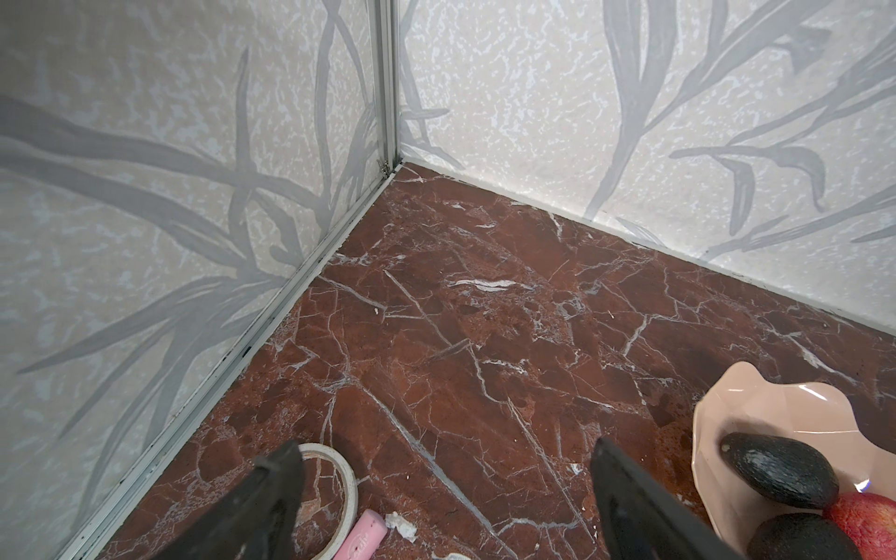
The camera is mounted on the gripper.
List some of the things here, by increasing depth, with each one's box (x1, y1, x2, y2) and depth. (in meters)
1. white crumpled scrap: [384, 511, 417, 543]; 0.286 m
2. dark green avocado: [720, 432, 839, 509]; 0.291 m
3. white ring: [299, 443, 358, 560]; 0.292 m
4. pink scalloped bowl: [692, 362, 896, 553]; 0.339 m

